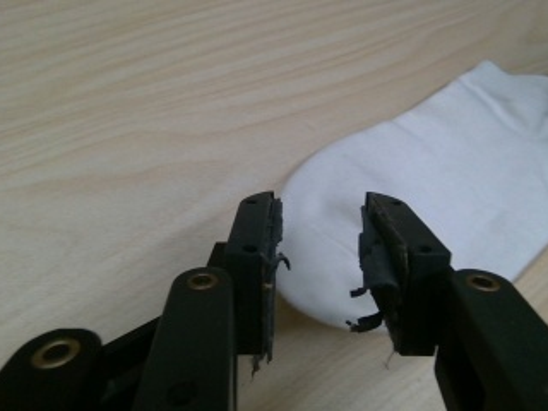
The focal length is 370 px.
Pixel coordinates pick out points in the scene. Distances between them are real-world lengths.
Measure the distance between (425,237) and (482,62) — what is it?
0.581 feet

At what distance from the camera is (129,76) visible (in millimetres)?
153

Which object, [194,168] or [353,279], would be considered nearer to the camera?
[353,279]

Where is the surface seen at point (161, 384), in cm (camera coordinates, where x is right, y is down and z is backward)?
(-1.4, 2.2, -4.7)

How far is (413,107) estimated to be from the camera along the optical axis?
17.5 centimetres

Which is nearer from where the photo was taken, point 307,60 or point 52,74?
point 52,74

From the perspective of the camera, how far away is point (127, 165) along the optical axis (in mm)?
135

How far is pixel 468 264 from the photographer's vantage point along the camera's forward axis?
0.14 m

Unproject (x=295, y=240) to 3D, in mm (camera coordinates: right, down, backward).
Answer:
(7, 11, -118)

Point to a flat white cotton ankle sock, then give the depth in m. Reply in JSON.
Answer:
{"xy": [454, 187], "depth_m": 0.157}

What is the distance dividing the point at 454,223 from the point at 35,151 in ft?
0.52

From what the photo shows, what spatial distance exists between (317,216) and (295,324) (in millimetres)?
36

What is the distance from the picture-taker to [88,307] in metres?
0.11

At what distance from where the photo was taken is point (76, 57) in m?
0.15

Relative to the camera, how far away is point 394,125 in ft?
0.54

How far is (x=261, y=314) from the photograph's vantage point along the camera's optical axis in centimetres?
6.9

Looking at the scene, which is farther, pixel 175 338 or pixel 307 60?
pixel 307 60
